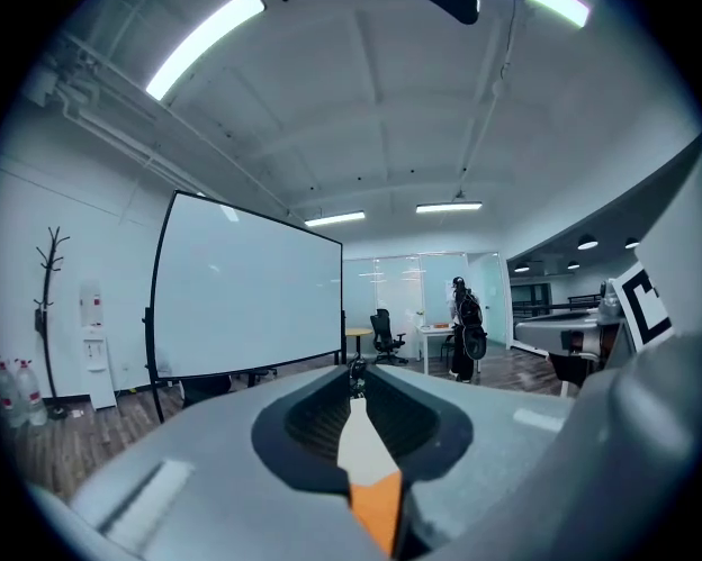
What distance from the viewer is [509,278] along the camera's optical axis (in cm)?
313.9

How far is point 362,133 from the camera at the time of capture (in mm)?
2147

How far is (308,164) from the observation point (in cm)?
276.9

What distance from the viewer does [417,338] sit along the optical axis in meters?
3.48

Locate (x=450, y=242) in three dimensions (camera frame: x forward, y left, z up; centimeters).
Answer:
(366.3, -237.1, 92.3)

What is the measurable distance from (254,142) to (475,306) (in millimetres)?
4103

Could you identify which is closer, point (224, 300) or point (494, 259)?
point (224, 300)

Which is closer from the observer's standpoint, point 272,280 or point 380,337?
point 272,280

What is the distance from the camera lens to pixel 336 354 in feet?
9.29

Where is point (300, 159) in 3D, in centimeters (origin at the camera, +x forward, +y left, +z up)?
(261.3, 89.8, 217.7)

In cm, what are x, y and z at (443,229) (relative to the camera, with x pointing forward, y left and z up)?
(374.3, -225.2, 124.3)

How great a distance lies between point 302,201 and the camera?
3.54 metres

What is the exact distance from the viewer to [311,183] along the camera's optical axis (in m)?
3.28

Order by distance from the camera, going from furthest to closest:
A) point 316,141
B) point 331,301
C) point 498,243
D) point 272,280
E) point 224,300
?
point 498,243 > point 316,141 > point 331,301 > point 272,280 > point 224,300

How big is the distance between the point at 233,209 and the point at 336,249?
80.0 centimetres

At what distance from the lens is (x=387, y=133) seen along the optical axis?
2.13 metres

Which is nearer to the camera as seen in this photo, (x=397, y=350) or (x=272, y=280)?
(x=272, y=280)

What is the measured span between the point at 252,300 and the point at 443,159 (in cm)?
360.0

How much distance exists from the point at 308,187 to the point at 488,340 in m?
5.88

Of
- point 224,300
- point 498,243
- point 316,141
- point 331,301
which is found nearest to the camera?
point 224,300

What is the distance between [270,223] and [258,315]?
0.55 m

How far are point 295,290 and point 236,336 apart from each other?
1.430ft

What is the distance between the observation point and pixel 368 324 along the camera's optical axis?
381.6 cm
